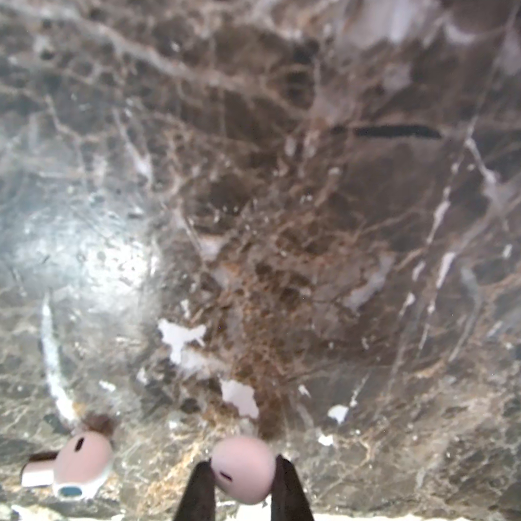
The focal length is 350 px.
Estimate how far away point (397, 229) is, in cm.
7.7
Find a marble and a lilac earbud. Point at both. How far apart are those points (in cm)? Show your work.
Marble: pixel (393, 224), depth ≈ 7.7 cm
Lilac earbud: pixel (241, 458), depth ≈ 8.5 cm
Difference in the image plane ≈ 6.1 cm
Depth difference = 8.5 − 7.7 = 0.8 cm
Distance = √(difference in the image plane² + depth difference²) = √(6.1² + 0.8²) = 6.2 cm
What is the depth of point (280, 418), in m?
0.102
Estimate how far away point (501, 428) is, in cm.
10.3
